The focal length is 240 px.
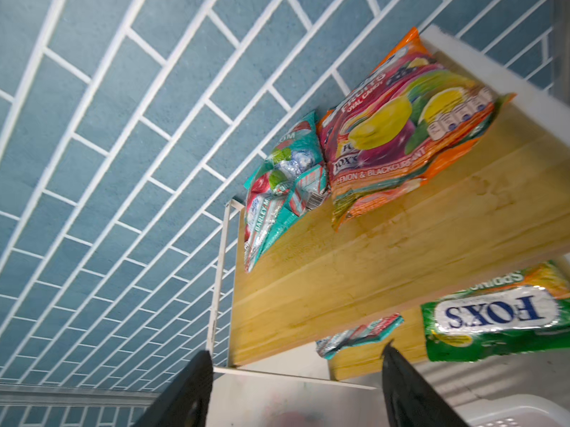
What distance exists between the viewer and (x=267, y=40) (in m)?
0.256

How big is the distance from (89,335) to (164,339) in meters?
0.153

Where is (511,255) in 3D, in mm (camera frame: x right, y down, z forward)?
(129, 22, 132)

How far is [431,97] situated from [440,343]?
0.765ft

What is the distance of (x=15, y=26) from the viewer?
8.70 inches

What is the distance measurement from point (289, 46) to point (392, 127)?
14.6 centimetres

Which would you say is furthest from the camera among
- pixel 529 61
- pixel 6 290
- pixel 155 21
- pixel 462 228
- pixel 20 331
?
pixel 20 331

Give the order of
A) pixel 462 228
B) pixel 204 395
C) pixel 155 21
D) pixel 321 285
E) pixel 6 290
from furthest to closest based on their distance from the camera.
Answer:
pixel 6 290 > pixel 155 21 > pixel 321 285 > pixel 462 228 > pixel 204 395

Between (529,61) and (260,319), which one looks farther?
(529,61)

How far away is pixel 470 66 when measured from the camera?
173 mm

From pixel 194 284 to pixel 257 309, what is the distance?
283 millimetres

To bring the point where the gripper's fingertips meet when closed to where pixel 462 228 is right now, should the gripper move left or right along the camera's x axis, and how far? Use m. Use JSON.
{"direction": "right", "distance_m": 0.115}

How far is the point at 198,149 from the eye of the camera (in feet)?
1.032

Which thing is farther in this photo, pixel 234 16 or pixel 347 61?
pixel 347 61

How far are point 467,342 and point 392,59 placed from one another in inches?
10.89

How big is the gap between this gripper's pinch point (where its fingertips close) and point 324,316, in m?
0.112

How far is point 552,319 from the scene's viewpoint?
20.4 centimetres

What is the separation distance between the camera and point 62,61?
239 millimetres

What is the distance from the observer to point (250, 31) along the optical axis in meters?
0.249

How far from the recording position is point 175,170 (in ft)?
1.069

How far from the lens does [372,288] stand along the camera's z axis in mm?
179

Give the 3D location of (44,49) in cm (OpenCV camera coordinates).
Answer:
(-21.9, -13.9, 23.3)

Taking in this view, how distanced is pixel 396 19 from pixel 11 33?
1.185ft

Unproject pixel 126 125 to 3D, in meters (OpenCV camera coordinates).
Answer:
(-0.179, -0.093, 0.283)

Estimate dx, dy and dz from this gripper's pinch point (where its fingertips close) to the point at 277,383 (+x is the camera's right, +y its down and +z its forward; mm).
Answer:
(-20, 341, 490)

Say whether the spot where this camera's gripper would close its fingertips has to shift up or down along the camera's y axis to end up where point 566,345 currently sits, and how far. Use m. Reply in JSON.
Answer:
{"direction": "down", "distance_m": 0.050}

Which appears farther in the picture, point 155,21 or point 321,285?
point 155,21
